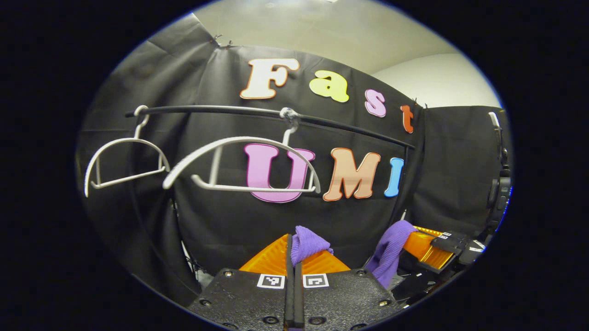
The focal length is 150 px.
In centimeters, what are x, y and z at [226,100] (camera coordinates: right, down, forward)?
(-31.4, -35.7, 56.7)

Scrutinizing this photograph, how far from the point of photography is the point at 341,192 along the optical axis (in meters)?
0.698

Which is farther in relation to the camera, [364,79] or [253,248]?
[364,79]

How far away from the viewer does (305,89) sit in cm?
62.4

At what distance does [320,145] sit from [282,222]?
0.445 m

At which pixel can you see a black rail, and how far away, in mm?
(221, 109), 234 mm

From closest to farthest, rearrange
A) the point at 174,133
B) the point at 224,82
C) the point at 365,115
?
the point at 174,133 < the point at 224,82 < the point at 365,115

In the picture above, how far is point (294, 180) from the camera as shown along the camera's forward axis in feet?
2.128

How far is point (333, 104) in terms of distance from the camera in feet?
2.130

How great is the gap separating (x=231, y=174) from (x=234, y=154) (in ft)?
0.320

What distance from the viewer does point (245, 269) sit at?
0.071 meters

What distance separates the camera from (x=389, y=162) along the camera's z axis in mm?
729

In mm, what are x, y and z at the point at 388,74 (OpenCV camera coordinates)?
(1268, -1432, 1255)

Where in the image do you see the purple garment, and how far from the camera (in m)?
(307, 243), 0.108 m

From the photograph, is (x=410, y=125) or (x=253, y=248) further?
(x=410, y=125)

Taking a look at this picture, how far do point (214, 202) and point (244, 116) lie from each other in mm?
452

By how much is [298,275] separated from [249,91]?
74.1 cm

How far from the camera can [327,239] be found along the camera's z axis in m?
0.710

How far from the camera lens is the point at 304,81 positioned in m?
0.623
